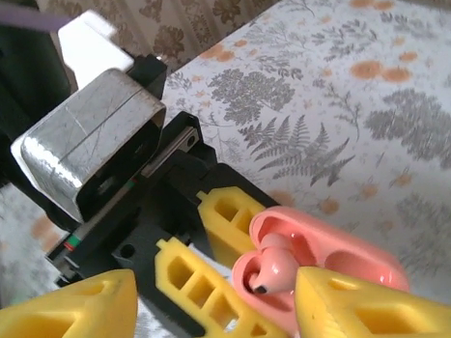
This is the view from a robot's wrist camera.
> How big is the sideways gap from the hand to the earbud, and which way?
right by 2 cm
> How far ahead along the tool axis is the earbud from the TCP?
about 3 cm
